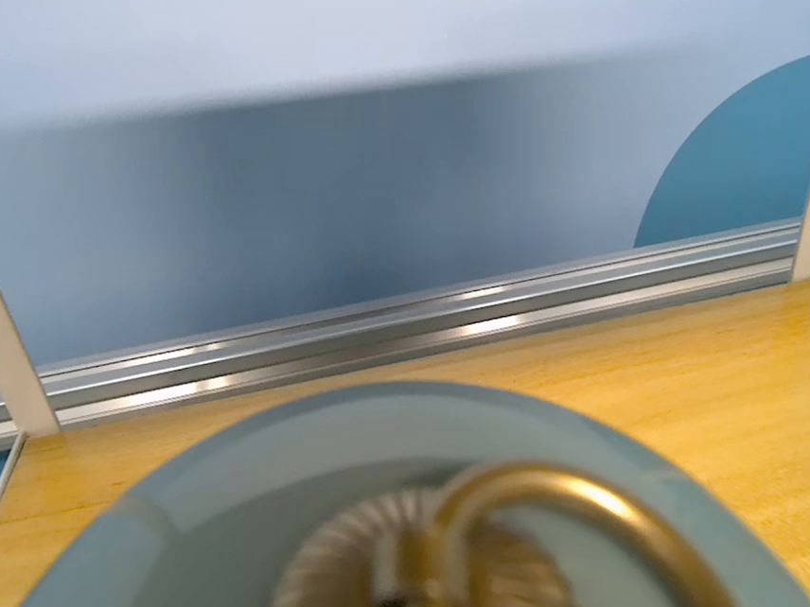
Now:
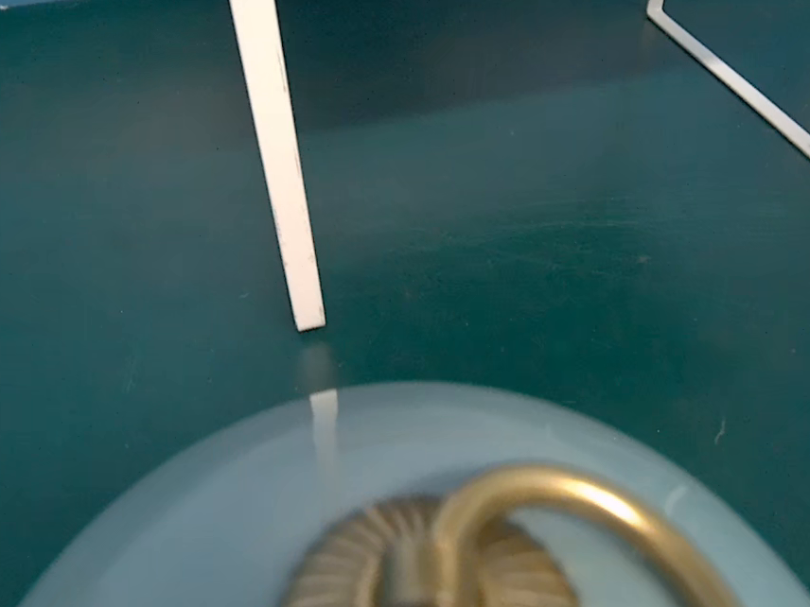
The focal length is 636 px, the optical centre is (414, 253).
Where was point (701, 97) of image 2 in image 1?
out of view
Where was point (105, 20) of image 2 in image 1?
hidden
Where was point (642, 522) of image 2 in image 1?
on the gripper
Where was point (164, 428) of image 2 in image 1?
out of view
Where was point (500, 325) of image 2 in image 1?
out of view
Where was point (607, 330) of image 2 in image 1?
out of view
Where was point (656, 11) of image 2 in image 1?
hidden
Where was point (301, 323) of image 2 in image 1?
out of view
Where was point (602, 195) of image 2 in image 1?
out of view
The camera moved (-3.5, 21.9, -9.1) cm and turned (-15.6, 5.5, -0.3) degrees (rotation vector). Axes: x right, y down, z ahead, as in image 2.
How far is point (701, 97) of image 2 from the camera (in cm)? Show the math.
Same point in image 1: out of view, so can't triangulate
Estimated depth ≈ 36.4 cm
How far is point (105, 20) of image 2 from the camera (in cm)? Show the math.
Same point in image 1: hidden, so can't triangulate
Estimated depth ≈ 43.4 cm
